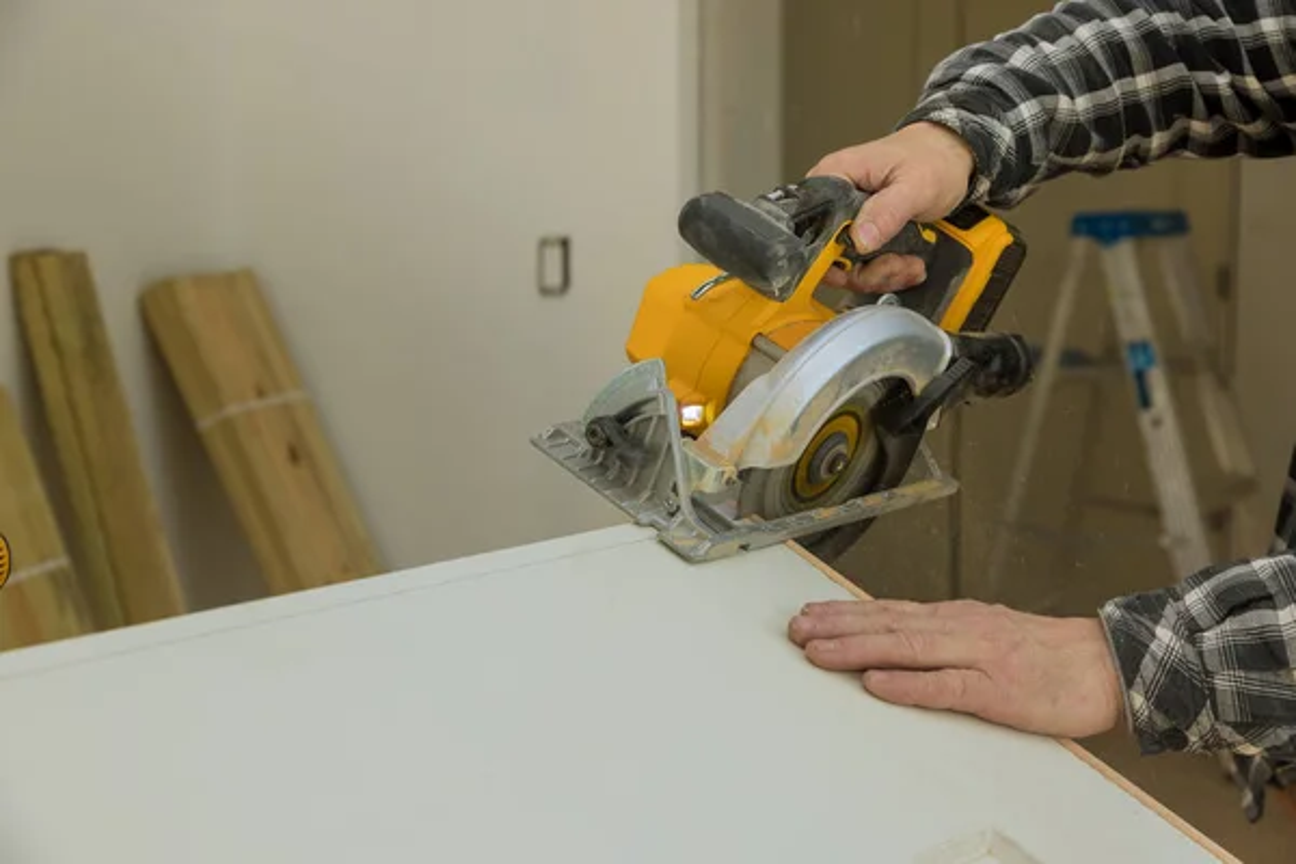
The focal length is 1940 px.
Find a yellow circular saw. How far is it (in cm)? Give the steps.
Location: (795, 376)
Endpoints: (592, 484), (1024, 247)
Span in the image = √((1024 - 592)² + (484 - 247)²) = 493 px
Physical span ≈ 32.1 cm
Distance = focal length · physical span / span in the image = 1940 · 32.1 / 493 = 126.3 cm
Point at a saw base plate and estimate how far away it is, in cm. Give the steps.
Location: (696, 482)
Endpoints: (532, 439), (955, 491)
Span in the image = √((955 - 532)² + (491 - 439)²) = 426 px
Physical span ≈ 27.5 cm
Distance = focal length · physical span / span in the image = 1940 · 27.5 / 426 = 125.2 cm
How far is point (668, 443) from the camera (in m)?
1.242
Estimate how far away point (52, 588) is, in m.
1.806
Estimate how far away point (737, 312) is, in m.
1.295
